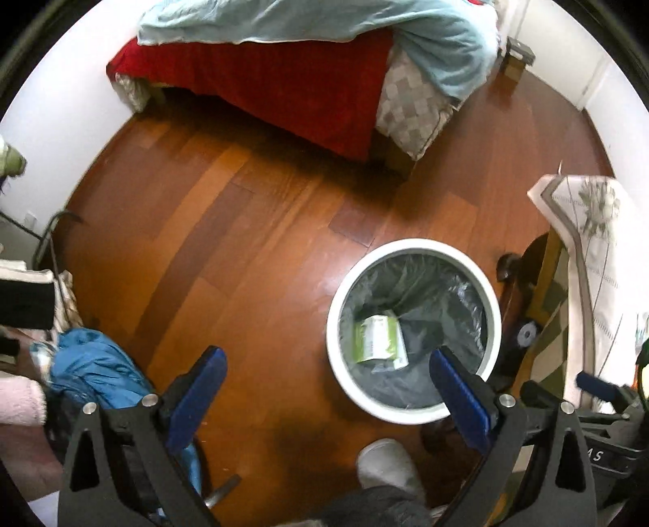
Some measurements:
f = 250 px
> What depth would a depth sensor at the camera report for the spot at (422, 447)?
roughly 478 mm
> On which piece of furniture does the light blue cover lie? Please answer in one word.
Bed
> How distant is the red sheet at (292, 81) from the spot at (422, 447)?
roughly 956 mm
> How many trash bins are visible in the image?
One bin
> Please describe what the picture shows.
The picture shows a bedroom with a reddish-brown wooden floor, a bed with red and light blue covers, a lined white-rimmed bin, and a gripper with blue-padded fingers in the foreground.
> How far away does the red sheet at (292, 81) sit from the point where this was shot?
roughly 463 mm
